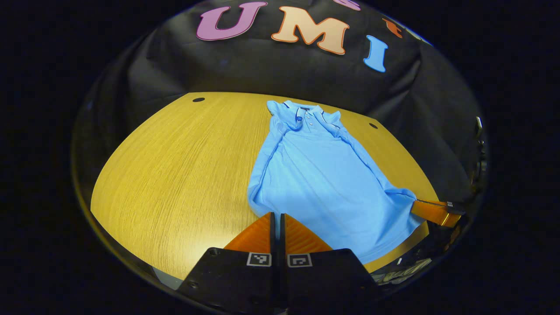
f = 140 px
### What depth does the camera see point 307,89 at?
Roughly 0.562 metres.

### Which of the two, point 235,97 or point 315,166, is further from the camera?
Point 235,97.

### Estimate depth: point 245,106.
Roughly 0.444 metres.

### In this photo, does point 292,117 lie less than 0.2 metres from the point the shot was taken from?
No.

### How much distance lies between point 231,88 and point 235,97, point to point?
Roughly 0.097 metres.

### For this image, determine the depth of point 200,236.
Roughly 0.140 metres.

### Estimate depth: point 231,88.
Roughly 0.539 metres.

